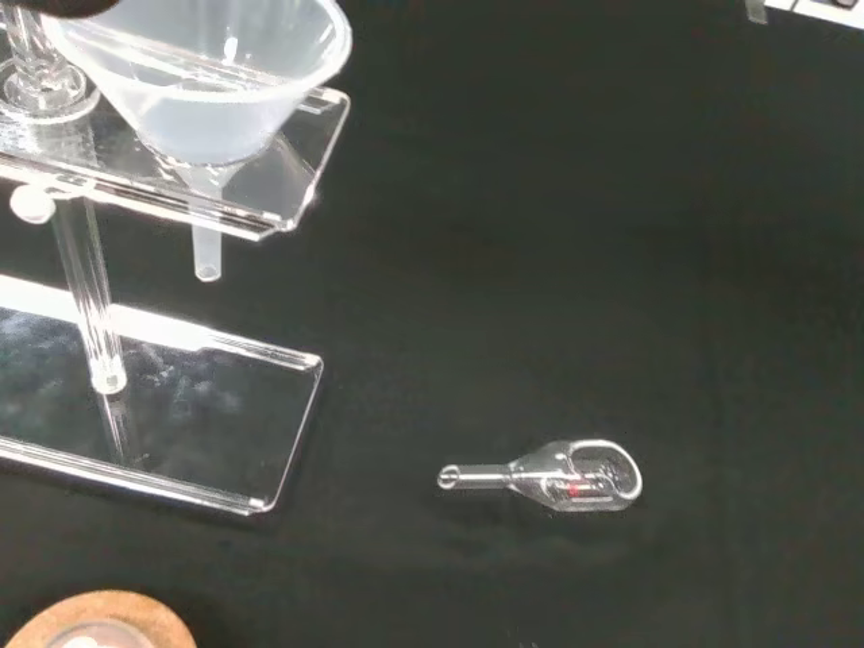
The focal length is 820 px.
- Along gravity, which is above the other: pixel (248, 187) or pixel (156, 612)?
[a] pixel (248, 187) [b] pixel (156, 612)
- a
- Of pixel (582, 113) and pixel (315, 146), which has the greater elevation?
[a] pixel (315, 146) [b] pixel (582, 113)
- a
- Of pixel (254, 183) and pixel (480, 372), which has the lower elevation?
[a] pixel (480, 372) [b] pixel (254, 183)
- a
